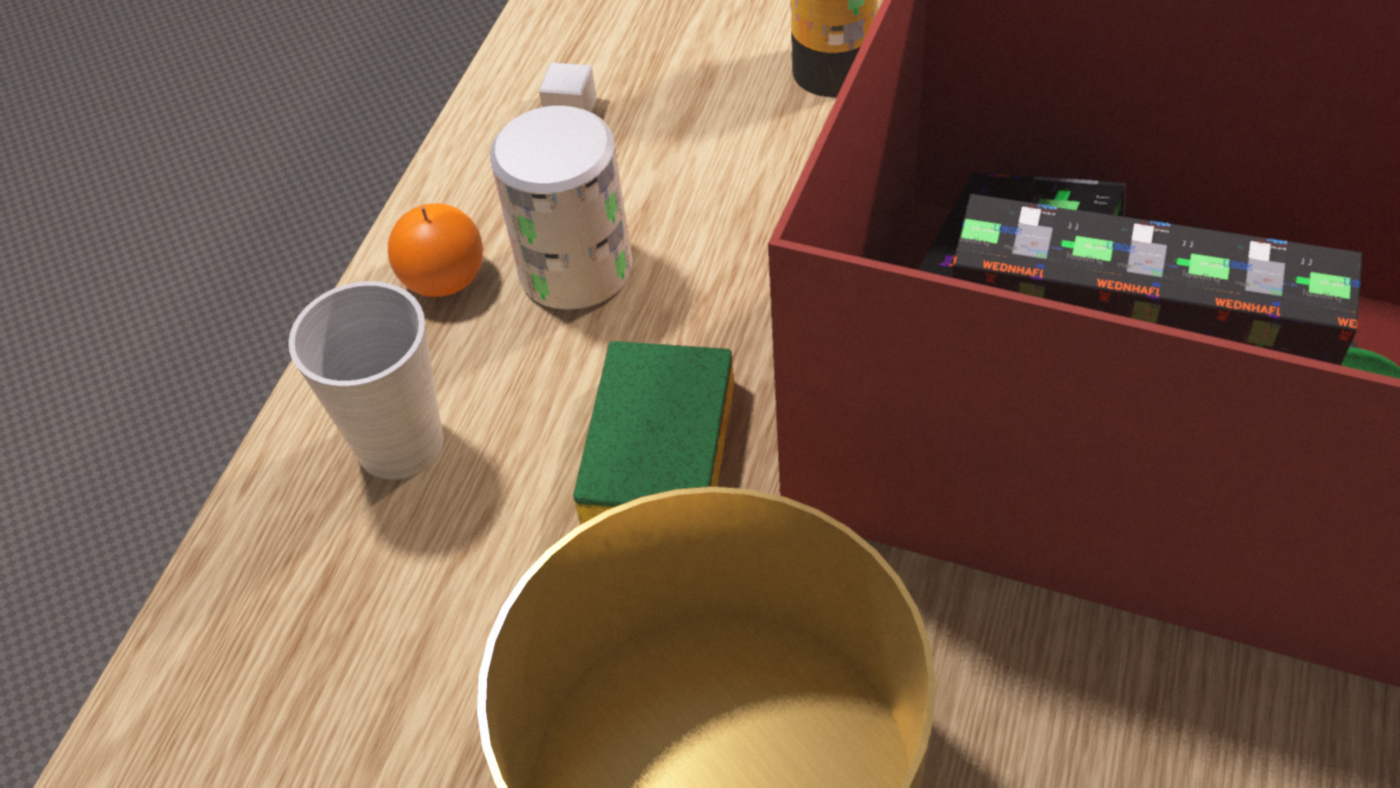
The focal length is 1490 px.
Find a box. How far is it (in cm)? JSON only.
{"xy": [1167, 275], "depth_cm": 73.6}
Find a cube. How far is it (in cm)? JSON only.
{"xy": [568, 86], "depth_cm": 103.0}
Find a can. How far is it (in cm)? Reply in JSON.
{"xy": [563, 206], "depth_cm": 86.8}
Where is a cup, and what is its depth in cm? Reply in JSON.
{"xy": [363, 347], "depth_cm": 85.9}
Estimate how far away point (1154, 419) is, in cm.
66.0
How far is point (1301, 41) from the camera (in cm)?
78.2
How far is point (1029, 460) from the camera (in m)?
0.71
